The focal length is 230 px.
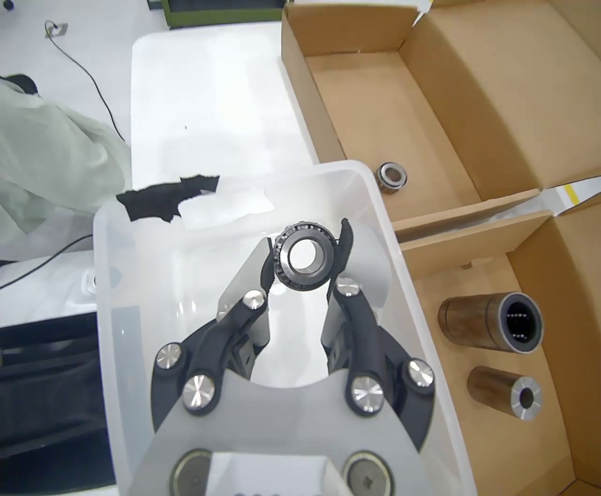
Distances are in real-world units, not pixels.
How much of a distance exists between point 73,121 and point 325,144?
44.4cm

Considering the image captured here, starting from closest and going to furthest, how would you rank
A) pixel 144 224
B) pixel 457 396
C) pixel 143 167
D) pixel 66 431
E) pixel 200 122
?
pixel 144 224, pixel 457 396, pixel 143 167, pixel 200 122, pixel 66 431

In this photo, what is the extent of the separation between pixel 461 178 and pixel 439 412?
28.3 cm

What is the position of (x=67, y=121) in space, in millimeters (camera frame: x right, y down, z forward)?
(-375, -190, 344)

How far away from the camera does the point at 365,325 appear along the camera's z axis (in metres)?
0.075

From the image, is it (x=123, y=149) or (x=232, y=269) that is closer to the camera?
(x=232, y=269)

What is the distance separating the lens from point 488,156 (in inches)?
10.60

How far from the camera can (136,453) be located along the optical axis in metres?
0.108

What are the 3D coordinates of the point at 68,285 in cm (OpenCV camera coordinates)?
(-43.6, 9.6, 41.1)

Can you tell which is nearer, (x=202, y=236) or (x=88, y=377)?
(x=202, y=236)

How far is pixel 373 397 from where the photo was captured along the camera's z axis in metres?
0.055

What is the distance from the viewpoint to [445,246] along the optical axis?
0.199 meters

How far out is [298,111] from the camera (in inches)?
11.93

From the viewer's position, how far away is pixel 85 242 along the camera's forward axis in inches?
18.26

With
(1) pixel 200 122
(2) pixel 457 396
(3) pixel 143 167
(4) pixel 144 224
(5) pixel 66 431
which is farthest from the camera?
(5) pixel 66 431

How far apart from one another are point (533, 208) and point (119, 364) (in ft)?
1.306

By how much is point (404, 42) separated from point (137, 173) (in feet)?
1.451

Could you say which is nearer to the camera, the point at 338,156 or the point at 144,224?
the point at 144,224

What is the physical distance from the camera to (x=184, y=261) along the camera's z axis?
231 millimetres

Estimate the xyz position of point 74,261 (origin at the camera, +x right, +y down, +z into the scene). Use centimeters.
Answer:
(-44.6, 5.2, 43.4)

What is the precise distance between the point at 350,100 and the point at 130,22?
1.607 metres

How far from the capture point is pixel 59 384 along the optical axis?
403 millimetres

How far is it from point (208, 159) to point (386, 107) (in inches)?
10.15
